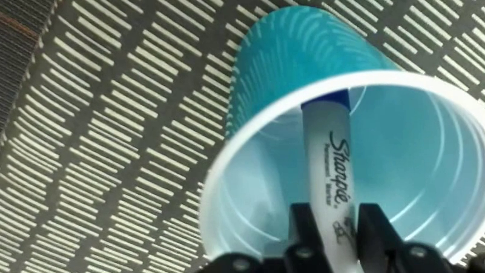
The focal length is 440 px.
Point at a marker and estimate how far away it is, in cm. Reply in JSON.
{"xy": [328, 152], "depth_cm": 17.3}
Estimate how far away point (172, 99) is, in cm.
23.9
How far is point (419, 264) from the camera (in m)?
0.12
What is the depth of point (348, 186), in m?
0.17
